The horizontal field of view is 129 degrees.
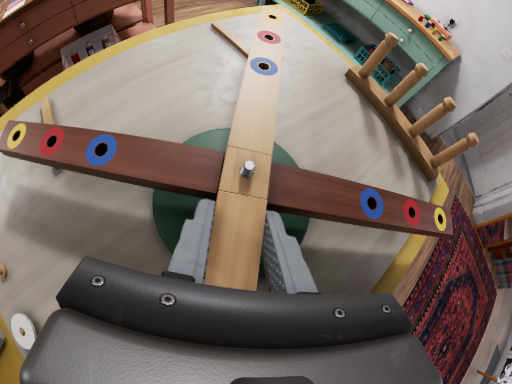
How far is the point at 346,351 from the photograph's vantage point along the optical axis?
4.6cm

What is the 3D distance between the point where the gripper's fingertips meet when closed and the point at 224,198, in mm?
18

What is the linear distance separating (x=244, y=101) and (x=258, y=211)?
0.288ft

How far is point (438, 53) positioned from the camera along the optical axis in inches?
35.29

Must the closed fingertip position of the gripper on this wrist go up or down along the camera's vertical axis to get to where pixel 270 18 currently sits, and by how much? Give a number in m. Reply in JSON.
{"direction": "up", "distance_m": 0.230}

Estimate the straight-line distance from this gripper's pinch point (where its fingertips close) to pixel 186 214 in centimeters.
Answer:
5.9

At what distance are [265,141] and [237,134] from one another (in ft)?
0.07

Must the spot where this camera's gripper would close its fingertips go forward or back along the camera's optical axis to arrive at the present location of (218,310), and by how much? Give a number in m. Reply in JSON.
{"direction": "back", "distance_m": 0.098}

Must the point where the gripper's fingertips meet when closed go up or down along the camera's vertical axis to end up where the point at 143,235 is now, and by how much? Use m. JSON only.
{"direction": "down", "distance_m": 0.021}

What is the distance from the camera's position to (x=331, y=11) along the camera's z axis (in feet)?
5.73

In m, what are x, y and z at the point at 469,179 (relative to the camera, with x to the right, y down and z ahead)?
(2.398, -0.140, 1.760)

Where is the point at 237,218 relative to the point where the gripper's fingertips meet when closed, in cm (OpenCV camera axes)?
(0.1, -0.1, -1.2)

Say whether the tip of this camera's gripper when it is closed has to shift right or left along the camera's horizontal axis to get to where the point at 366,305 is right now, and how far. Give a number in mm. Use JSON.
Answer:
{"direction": "right", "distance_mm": 50}

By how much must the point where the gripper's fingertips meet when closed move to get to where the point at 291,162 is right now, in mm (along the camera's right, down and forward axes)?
(48, -48, 77)

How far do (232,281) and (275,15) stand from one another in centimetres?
29.7

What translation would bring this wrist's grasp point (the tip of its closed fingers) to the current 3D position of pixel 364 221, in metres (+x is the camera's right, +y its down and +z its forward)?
(0.102, 0.007, 0.021)

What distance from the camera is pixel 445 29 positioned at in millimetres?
906

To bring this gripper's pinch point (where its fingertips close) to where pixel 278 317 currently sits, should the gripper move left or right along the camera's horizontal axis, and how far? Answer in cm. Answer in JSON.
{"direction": "right", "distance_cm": 1.8}

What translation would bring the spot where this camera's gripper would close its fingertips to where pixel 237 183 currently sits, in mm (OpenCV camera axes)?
(0, -23, -4)

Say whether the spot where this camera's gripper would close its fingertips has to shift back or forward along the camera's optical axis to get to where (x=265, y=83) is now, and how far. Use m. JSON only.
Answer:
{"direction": "forward", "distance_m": 0.030}
